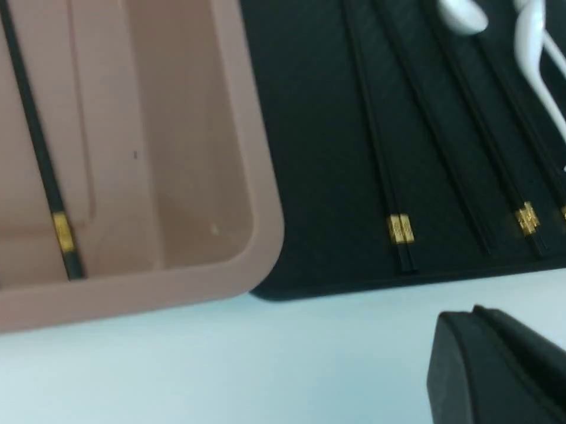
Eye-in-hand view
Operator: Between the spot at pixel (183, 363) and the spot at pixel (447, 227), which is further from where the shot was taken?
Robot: the spot at pixel (447, 227)
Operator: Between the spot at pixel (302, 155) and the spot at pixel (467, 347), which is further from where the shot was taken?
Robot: the spot at pixel (302, 155)
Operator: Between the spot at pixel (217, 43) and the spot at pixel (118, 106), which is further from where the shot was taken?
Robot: the spot at pixel (118, 106)
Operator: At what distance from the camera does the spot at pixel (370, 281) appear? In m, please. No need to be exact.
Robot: 0.33 m
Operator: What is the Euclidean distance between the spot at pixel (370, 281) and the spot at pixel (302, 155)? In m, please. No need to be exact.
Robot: 0.09 m
